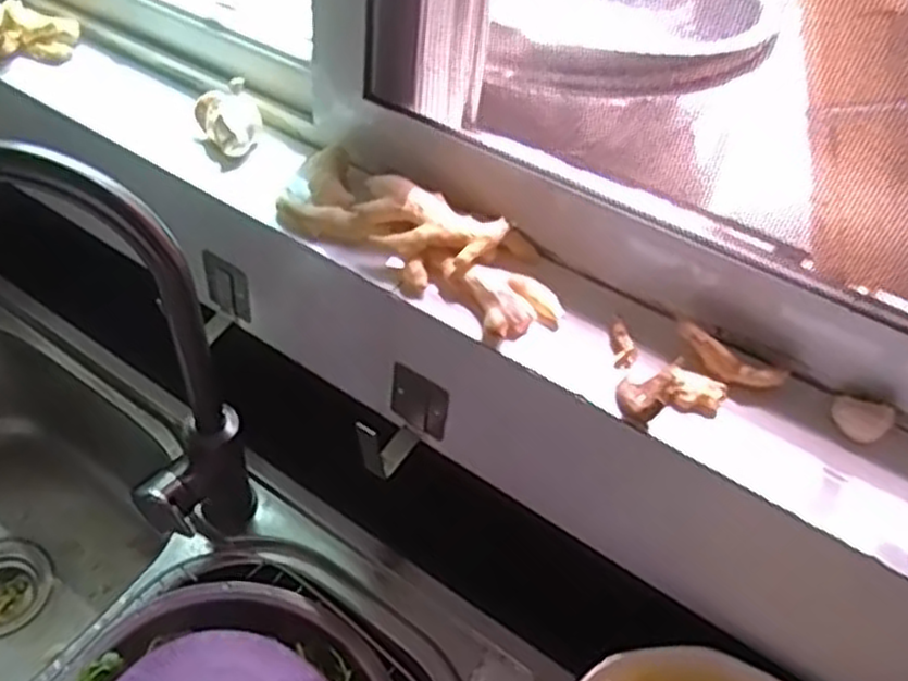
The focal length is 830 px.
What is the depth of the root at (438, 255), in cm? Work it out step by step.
Endpoints: (303, 171), (563, 315)
True size ≈ 21.2 cm
Apparent size = √((563 - 303)² + (315 - 171)²) = 297 px
Distance from the camera = focal length × true size / apparent size = 830 × 21.2 / 297 = 59.2 cm
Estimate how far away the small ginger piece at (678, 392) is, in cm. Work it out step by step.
Endpoints: (617, 405), (726, 384)
True size ≈ 6.9 cm
Apparent size = √((726 - 617)² + (405 - 384)²) = 111 px
Distance from the camera = focal length × true size / apparent size = 830 × 6.9 / 111 = 51.6 cm
